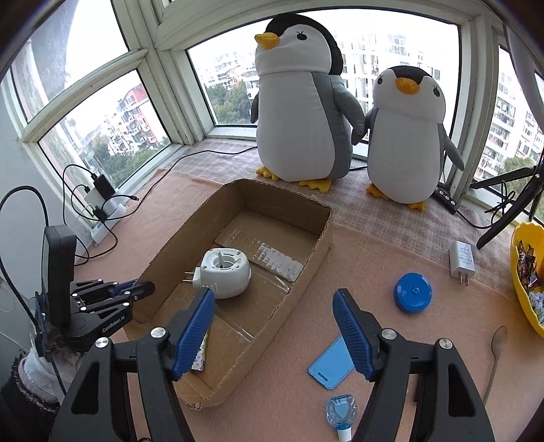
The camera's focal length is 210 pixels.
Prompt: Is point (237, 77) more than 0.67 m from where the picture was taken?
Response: No

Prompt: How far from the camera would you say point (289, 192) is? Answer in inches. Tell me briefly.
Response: Looking through the camera, point (289, 192) is about 10.2 in away.

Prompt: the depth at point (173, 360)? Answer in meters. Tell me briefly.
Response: Measured from the camera, point (173, 360) is 0.062 m away.

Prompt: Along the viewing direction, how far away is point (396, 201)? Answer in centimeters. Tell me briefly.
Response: Measured from the camera, point (396, 201) is 28.7 cm away.

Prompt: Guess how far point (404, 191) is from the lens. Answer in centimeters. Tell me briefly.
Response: In this image, the depth of point (404, 191) is roughly 26.5 cm.

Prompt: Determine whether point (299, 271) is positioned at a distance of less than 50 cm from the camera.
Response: Yes

